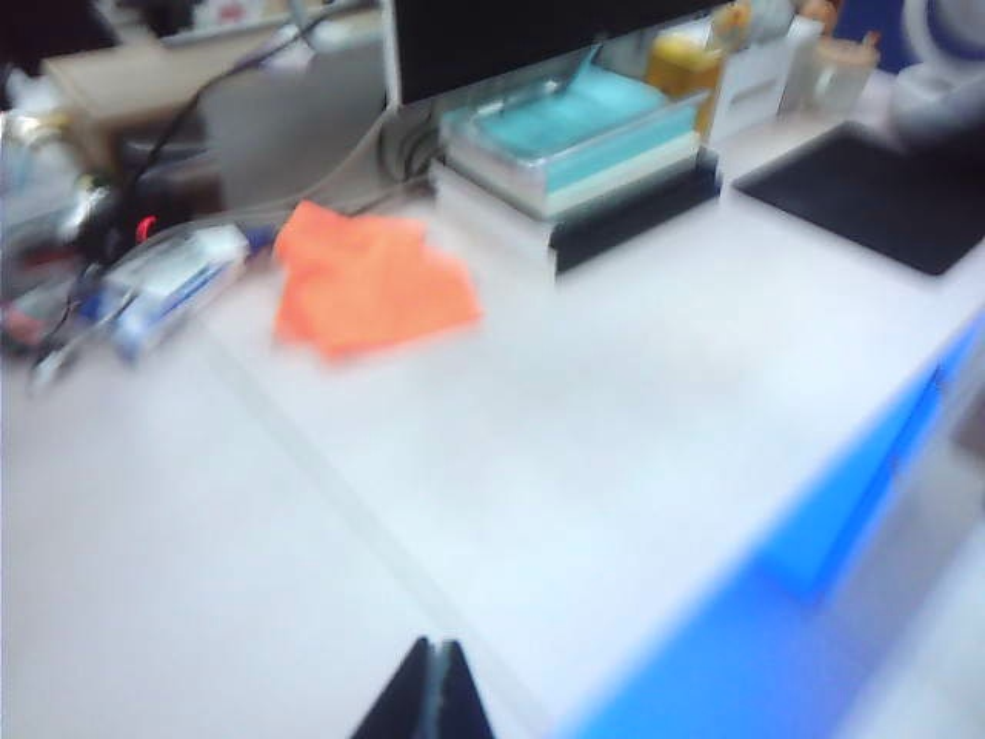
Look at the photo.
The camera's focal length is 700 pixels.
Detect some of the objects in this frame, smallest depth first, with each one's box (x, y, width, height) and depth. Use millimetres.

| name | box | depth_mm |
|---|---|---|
| black monitor | [388, 0, 334, 105] | 603 |
| orange cloth | [275, 202, 205, 155] | 681 |
| clear plastic container | [442, 79, 266, 135] | 741 |
| black mouse pad | [736, 125, 249, 151] | 864 |
| yellow container | [645, 34, 78, 103] | 894 |
| white box | [710, 34, 86, 112] | 980 |

